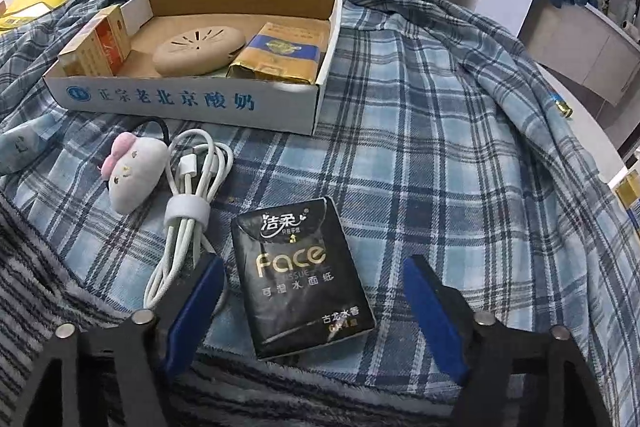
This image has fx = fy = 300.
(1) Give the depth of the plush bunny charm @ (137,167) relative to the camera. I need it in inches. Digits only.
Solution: 5.2
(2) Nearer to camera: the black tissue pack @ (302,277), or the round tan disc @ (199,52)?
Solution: black tissue pack
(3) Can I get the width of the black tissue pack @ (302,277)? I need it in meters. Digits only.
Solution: 0.046
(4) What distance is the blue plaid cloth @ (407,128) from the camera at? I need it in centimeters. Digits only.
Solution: 19.5
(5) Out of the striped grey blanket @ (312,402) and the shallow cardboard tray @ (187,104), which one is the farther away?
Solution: shallow cardboard tray
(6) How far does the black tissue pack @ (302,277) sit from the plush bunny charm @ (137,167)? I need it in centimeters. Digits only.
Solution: 9.8
